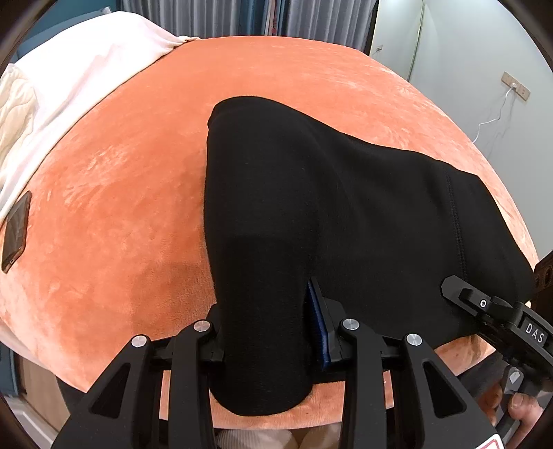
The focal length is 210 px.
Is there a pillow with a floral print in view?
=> No, there isn't one.
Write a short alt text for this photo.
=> Black grippers hold a dark garment over a padded surface in a room.
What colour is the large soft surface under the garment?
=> The large soft surface is orange.
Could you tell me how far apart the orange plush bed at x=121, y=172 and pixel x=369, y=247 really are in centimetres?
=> ~31.2 cm
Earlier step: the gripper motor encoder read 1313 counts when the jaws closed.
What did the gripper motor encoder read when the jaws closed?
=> It read 1313 counts.
